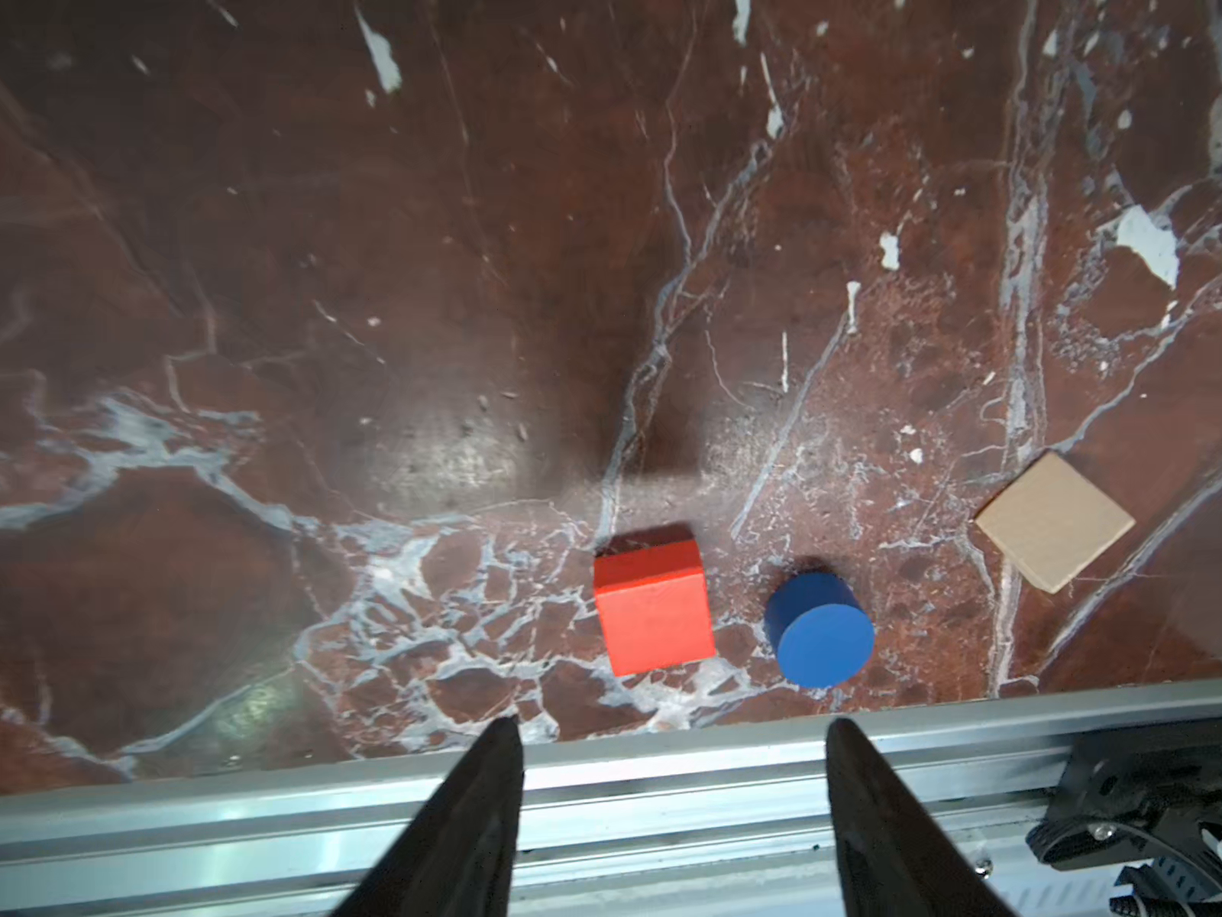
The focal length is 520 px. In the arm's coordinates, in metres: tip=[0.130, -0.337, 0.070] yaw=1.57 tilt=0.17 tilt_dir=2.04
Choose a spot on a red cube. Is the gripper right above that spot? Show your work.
Red cube: at (648, 584)
Going straight down, the gripper lands at: (646, 585)
Offset right in the picture ≈ 0.000 m
Offset up in the picture ≈ 0.000 m
Picture right, in the arm's axes = (cos(yaw), sin(yaw)) = (cos(1.57), sin(1.57)) = (0.001, 1.000)
Picture up, in the arm's axes = (-sin(yaw), cos(yaw)) = (-1.000, 0.001)
Move = offset right * picture right + offset up * picture up = 0.000 * (0.001, 1.000) + 0.000 * (-1.000, 0.001) = (0.000, 0.000) m
New position = tip + move = (0.130, -0.337) + (0.000, 0.000) = (0.130, -0.337) m
Length of the move = sqrt(0.000^2 + 0.000^2) = 0.000 m
Lined up (within 0.02 m)? 0.000 < 0.02, so yes
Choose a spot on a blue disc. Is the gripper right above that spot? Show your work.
Blue disc: at (822, 632)
Going straight down, the gripper lands at: (646, 585)
Offset right in the picture ≈ 0.051 m
Offset up in the picture ≈ -0.020 m
Picture right, in the arm's axes = (cos(yaw), sin(yaw)) = (cos(1.57), sin(1.57)) = (0.001, 1.000)
Picture up, in the arm's axes = (-sin(yaw), cos(yaw)) = (-1.000, 0.001)
Move = offset right * picture right + offset up * picture up = 0.051 * (0.001, 1.000) + (-0.020) * (-1.000, 0.001) = (0.020, 0.051) m
New position = tip + move = (0.130, -0.337) + (0.020, 0.051) = (0.150, -0.286) m
Length of the move = sqrt(0.020^2 + 0.051^2) = 0.055 m
Lined up (within 0.02 m)? 0.055 >= 0.02, so no
